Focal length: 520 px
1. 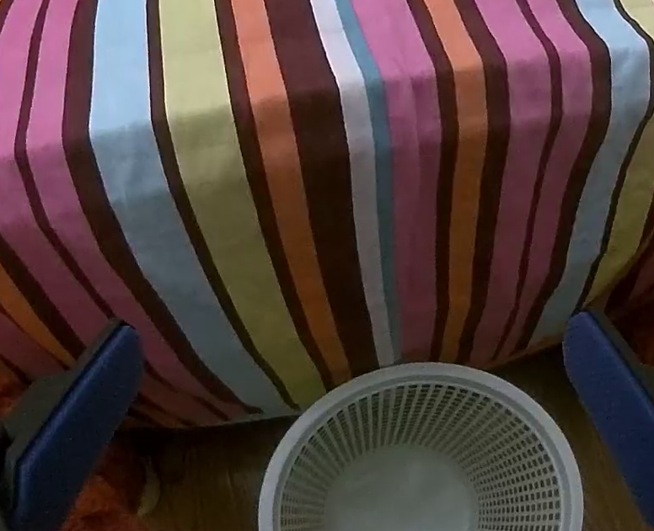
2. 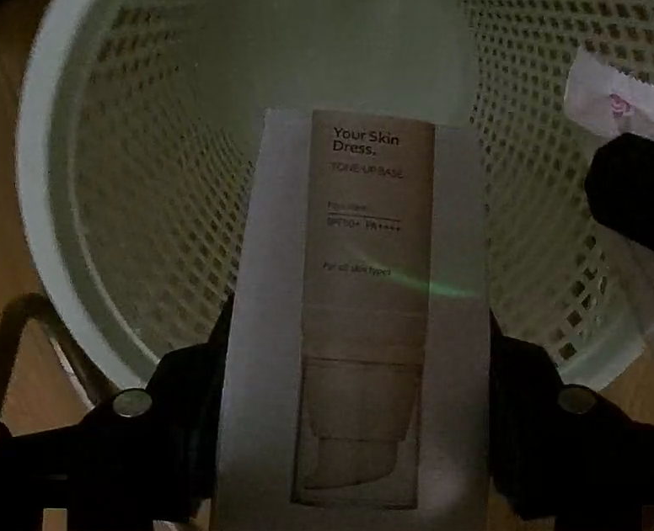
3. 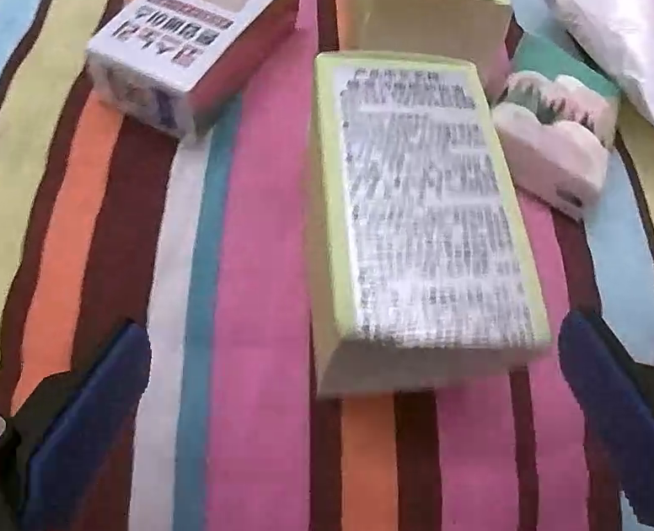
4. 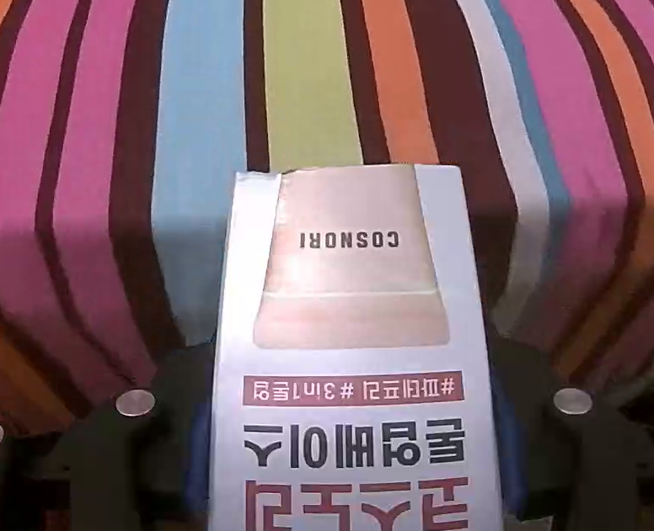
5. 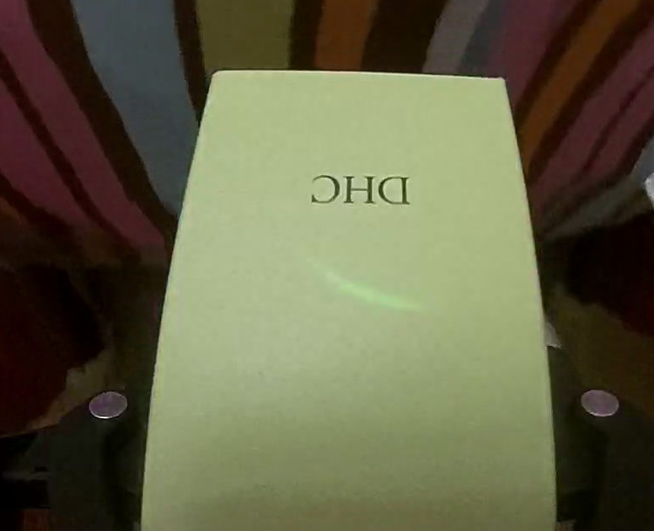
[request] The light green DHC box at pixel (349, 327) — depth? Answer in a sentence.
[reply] In this image, the depth of the light green DHC box at pixel (349, 327) is roughly 3.2 inches.
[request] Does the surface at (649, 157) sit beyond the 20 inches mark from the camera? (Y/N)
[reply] N.
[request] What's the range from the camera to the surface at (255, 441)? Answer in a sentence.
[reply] By my estimate, the surface at (255, 441) is 3.0 inches from the camera.
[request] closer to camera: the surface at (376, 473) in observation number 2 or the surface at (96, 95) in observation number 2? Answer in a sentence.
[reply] Out of the surface at (376, 473) in observation number 2 and the surface at (96, 95) in observation number 2, closest to the camera is the surface at (376, 473) in observation number 2.
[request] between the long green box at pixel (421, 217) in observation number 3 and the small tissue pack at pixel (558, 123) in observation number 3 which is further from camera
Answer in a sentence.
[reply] Between the long green box at pixel (421, 217) in observation number 3 and the small tissue pack at pixel (558, 123) in observation number 3, the object deeper in the scene is the small tissue pack.
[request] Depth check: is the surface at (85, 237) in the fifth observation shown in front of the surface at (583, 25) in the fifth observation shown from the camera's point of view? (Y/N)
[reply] N.
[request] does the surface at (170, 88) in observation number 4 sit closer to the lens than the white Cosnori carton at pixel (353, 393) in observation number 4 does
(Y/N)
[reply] N.
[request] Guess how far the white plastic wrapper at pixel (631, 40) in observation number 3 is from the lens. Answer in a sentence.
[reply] Relative to the camera, the white plastic wrapper at pixel (631, 40) in observation number 3 sits at a depth of 7.1 inches.
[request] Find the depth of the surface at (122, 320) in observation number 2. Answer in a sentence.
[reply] The z-distance from the camera to the surface at (122, 320) in observation number 2 is 6.9 inches.
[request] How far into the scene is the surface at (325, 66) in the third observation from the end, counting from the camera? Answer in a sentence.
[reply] In camera coordinates, the surface at (325, 66) in the third observation from the end has a depth of 5.0 inches.
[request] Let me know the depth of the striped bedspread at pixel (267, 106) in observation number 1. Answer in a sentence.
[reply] The camera sees the striped bedspread at pixel (267, 106) in observation number 1 at a depth of 8.6 inches.
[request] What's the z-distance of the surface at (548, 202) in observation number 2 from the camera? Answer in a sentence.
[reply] The depth of the surface at (548, 202) in observation number 2 is 9.7 inches.
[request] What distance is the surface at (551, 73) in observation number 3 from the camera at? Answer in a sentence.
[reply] Seen from the camera, the surface at (551, 73) in observation number 3 lies at a depth of 7.1 inches.
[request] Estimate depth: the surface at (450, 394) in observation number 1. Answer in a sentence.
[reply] Measured from the camera, the surface at (450, 394) in observation number 1 is 17.0 inches away.
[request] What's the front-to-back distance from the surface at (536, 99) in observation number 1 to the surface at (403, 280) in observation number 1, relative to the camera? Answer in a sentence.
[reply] Along the optical axis, the surface at (403, 280) in observation number 1 lies beyond the surface at (536, 99) in observation number 1 by 3.3 inches.
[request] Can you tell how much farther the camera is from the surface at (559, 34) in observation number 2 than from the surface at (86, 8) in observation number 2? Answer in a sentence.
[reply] From the camera, the surface at (559, 34) in observation number 2 is more distant than the surface at (86, 8) in observation number 2 by 3.9 inches.
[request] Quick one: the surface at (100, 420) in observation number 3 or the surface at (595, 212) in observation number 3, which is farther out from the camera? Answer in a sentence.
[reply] Of the surface at (595, 212) in observation number 3 and the surface at (100, 420) in observation number 3, the one farther from the camera is the surface at (595, 212) in observation number 3.
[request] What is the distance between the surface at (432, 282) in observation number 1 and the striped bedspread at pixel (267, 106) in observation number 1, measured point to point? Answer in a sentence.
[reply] The distance of the surface at (432, 282) in observation number 1 from the striped bedspread at pixel (267, 106) in observation number 1 is about 6.5 inches.
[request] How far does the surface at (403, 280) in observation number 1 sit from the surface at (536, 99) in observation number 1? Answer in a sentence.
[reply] Between the surface at (536, 99) in observation number 1 and the surface at (403, 280) in observation number 1, the distance is 5.3 inches.
